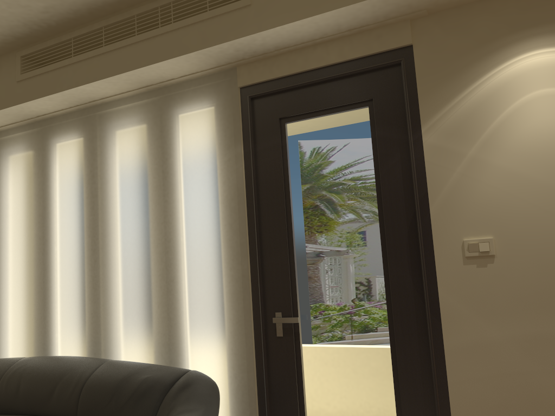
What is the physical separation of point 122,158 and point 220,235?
937 mm

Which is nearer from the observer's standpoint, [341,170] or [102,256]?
[341,170]

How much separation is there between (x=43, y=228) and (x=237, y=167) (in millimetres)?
1644

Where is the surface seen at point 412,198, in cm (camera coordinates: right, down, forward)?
(67, -5, 239)

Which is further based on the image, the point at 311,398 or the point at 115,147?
the point at 115,147

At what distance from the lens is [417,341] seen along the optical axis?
2.33 meters

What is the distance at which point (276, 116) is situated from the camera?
109 inches

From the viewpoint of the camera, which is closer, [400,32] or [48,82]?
[400,32]

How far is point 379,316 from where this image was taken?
2.45m

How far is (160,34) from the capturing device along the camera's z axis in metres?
2.77

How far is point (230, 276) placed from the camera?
2764 mm

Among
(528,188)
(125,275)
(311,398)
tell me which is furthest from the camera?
(125,275)

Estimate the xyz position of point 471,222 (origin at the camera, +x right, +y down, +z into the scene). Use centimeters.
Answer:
(91, 7, 225)

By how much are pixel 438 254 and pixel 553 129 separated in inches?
29.4

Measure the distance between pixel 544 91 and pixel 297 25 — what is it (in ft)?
3.94

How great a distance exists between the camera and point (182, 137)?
299 cm

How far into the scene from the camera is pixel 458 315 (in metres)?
2.24

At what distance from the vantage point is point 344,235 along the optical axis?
2565 millimetres

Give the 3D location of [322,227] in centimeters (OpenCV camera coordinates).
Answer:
(25, 11, 262)

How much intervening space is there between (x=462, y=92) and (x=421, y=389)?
56.6 inches

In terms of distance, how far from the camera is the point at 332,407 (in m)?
2.52

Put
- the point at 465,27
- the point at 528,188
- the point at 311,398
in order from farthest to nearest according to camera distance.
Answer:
the point at 311,398 > the point at 465,27 > the point at 528,188

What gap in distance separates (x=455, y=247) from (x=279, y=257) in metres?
0.93
